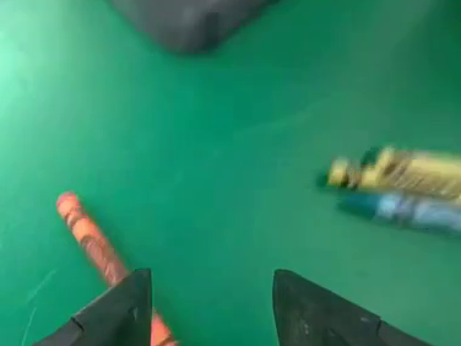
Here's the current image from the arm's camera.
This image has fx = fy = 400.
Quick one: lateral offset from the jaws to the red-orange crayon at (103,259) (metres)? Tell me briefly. 0.038 m left, roughly.
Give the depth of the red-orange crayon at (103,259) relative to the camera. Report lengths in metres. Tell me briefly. Roughly 0.149 m.
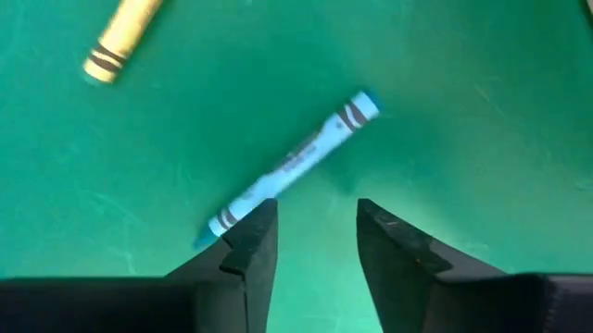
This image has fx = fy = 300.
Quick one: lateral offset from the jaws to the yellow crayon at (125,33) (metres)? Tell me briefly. 0.066 m left, roughly.
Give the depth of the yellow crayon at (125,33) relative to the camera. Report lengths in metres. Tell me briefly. Roughly 0.098 m.
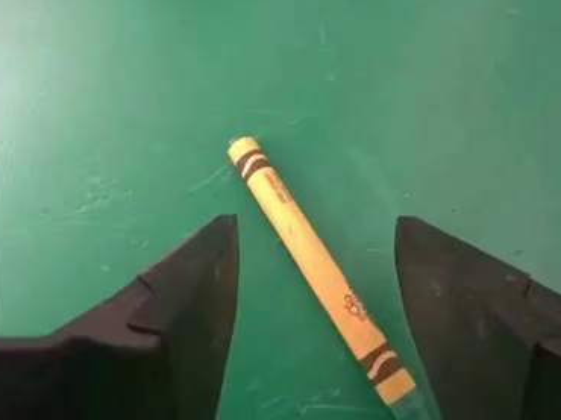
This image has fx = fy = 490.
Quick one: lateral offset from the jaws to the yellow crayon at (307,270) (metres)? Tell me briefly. 0.002 m left, roughly.
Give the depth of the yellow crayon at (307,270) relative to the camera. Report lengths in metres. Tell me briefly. Roughly 0.125 m.
